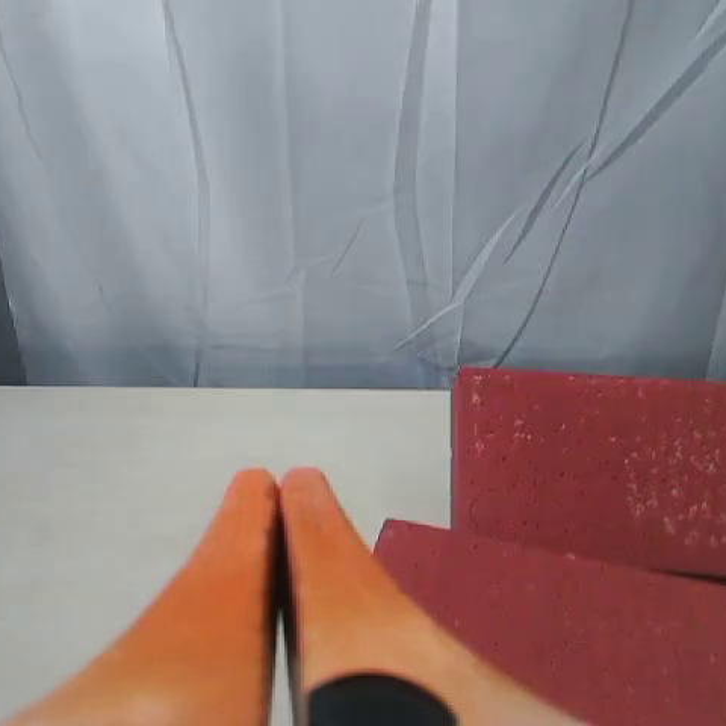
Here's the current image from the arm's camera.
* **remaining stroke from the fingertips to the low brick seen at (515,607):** 204 mm
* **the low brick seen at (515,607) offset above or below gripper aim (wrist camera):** 191 mm down
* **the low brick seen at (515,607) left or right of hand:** Right
